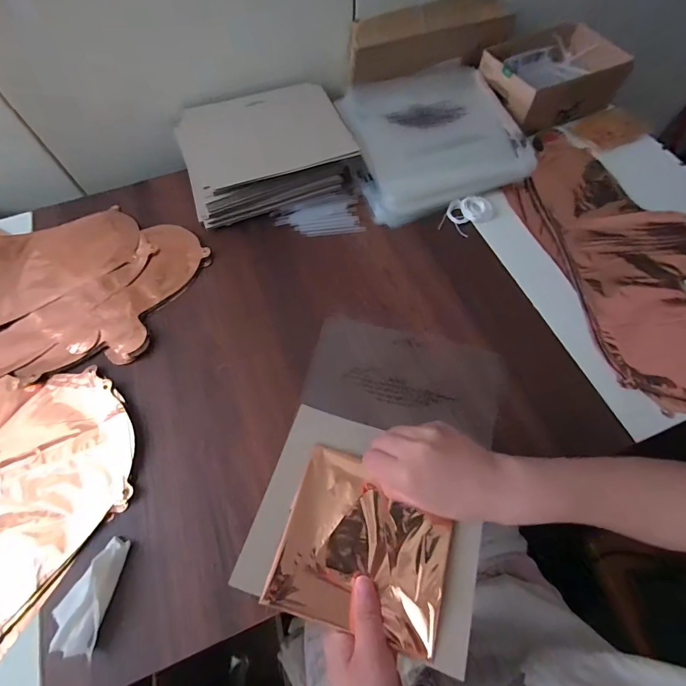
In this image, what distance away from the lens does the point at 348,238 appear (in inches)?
18.17

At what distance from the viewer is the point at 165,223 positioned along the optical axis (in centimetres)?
47.8

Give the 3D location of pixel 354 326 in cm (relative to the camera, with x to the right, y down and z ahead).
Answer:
(1.4, -1.9, 41.3)

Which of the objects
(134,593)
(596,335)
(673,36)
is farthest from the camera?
(673,36)

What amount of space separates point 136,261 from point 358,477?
15.07 inches

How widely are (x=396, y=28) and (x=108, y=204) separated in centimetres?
47.1

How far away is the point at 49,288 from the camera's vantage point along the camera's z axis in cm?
42.4

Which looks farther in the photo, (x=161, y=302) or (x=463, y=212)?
(x=463, y=212)

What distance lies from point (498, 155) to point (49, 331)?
2.004ft

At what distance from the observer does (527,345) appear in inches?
15.65

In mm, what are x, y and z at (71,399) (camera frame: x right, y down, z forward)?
(-287, 60, 370)

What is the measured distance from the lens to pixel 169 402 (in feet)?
1.21

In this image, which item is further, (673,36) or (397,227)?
(673,36)

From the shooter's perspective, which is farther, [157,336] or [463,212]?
[463,212]

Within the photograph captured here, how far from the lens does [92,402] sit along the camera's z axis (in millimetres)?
369

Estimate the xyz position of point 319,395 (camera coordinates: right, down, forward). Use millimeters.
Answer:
(-25, 56, 375)

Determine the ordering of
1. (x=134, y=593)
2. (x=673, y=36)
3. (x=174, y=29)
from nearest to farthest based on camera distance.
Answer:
(x=134, y=593)
(x=174, y=29)
(x=673, y=36)

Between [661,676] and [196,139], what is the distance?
68.4 cm

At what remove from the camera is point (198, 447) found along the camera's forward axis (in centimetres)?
35.2

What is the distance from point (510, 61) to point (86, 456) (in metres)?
0.79

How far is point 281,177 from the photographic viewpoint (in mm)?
461

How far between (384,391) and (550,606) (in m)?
0.32

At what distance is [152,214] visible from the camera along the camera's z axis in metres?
0.49
